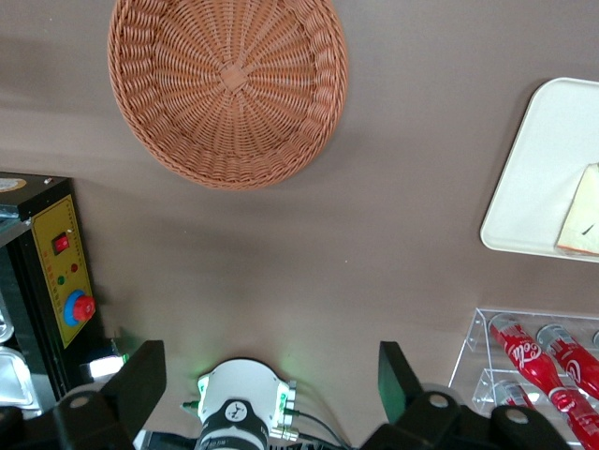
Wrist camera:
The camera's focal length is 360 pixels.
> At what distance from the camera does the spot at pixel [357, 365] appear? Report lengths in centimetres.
Roughly 73.2cm.
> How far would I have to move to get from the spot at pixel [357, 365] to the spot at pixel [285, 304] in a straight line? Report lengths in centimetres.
About 20.6cm apart.
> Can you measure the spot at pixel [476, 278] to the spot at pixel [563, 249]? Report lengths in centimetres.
Somewhere around 14.5cm.
